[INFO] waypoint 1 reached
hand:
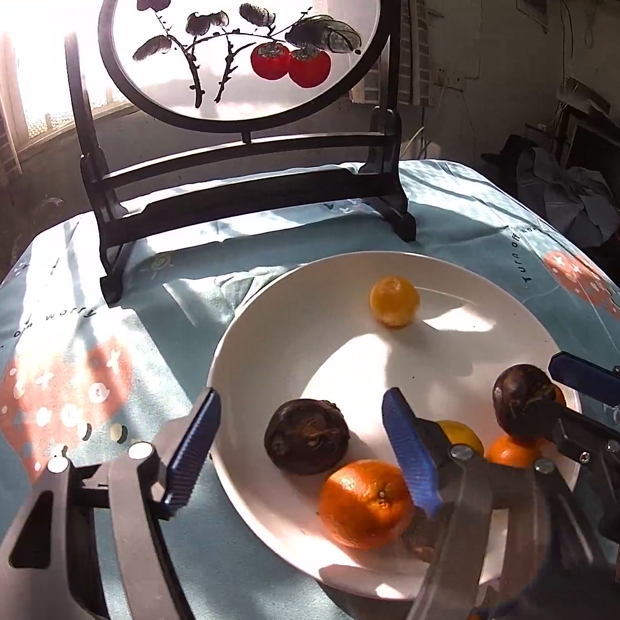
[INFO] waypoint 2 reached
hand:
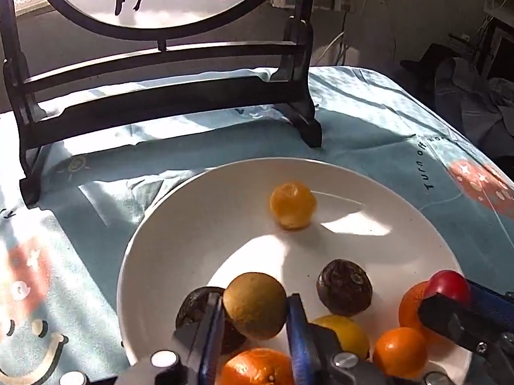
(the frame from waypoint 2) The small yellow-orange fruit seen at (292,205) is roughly 39 millimetres across.
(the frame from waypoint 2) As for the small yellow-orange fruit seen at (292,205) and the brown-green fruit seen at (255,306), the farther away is the small yellow-orange fruit.
